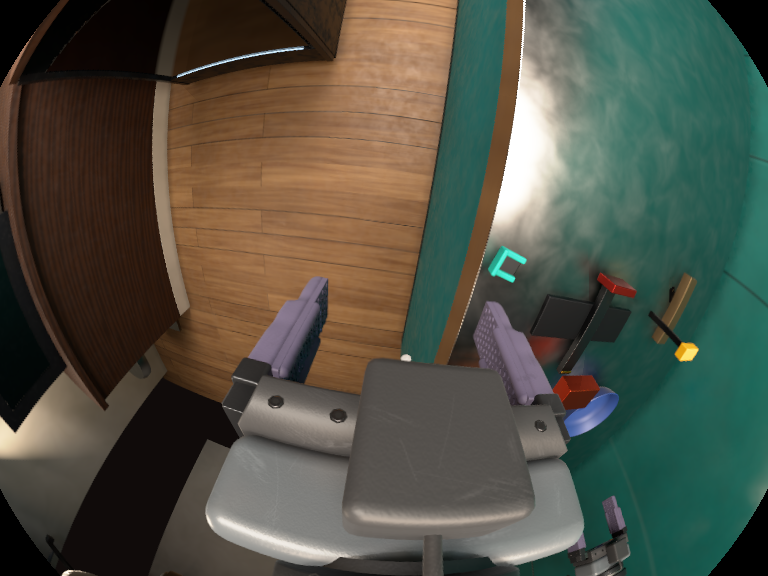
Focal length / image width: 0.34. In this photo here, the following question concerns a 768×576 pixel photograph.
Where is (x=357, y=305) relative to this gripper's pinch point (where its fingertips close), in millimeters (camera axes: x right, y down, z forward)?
(-165, 88, 1335)

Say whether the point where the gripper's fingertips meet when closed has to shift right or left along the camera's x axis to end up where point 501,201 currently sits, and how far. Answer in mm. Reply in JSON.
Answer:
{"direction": "right", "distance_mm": 123}

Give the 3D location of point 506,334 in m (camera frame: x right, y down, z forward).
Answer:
(0.062, 0.024, 0.121)

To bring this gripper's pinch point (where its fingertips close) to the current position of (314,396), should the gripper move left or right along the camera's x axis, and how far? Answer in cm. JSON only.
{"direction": "left", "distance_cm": 3.3}

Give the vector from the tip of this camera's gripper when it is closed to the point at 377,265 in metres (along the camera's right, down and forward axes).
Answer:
(-0.047, -0.130, 1.205)

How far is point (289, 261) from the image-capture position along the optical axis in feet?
4.553

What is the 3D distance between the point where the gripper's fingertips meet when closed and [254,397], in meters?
0.108

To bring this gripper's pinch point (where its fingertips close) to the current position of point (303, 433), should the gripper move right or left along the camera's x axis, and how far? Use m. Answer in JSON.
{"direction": "left", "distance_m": 0.033}

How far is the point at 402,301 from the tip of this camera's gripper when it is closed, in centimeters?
130.4

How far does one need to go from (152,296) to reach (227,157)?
99.7cm

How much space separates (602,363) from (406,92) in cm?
121.5

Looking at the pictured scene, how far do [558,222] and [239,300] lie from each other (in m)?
1.747

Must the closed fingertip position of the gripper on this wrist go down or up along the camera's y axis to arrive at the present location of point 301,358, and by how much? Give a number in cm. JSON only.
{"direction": "down", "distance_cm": 2.0}

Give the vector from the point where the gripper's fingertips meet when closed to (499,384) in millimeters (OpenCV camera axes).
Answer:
(12, 8, -107)

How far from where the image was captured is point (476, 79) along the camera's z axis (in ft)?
1.490

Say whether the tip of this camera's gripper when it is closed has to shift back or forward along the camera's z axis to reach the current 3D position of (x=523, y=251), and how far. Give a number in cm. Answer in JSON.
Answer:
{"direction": "forward", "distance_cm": 14.0}

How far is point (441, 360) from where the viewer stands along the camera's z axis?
43.0 cm

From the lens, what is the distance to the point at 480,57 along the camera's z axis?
41.3 centimetres

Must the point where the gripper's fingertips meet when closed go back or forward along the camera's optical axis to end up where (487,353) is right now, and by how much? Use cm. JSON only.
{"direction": "back", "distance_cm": 2.2}

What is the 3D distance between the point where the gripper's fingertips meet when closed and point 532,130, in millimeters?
256
